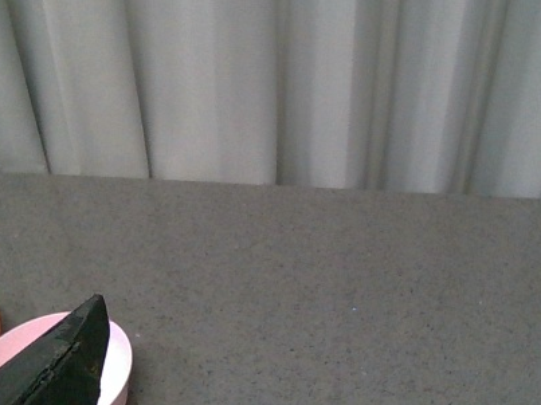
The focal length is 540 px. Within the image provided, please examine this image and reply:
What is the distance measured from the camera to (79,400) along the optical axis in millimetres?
88

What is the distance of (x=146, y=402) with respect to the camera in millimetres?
431

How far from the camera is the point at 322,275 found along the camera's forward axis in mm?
566

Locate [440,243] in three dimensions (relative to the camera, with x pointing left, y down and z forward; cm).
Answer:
(-19.6, 4.7, 61.4)

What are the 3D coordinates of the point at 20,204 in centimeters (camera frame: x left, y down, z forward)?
(32.1, 0.2, 68.5)

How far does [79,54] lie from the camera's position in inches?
24.86

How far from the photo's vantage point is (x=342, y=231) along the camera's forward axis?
63.4 centimetres

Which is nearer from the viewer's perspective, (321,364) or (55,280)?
(321,364)

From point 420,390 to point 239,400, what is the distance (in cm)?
14.8

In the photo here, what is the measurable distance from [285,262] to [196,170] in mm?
219

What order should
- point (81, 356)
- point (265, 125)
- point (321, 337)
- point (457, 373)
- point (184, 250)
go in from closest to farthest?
point (81, 356) < point (457, 373) < point (321, 337) < point (184, 250) < point (265, 125)

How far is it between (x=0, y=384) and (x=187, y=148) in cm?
65.2

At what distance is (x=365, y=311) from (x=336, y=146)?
0.26 meters

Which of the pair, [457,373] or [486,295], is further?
[486,295]

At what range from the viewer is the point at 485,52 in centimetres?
65.2

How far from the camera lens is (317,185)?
743 millimetres

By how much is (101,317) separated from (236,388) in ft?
1.21

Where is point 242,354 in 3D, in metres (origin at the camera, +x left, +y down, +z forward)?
(0.025, 0.134, 0.473)

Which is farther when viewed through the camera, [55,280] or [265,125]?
[265,125]

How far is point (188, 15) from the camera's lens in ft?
2.00

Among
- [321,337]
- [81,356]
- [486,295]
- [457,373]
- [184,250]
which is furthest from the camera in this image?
[184,250]

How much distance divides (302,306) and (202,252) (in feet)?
0.45

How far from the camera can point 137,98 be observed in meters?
0.68
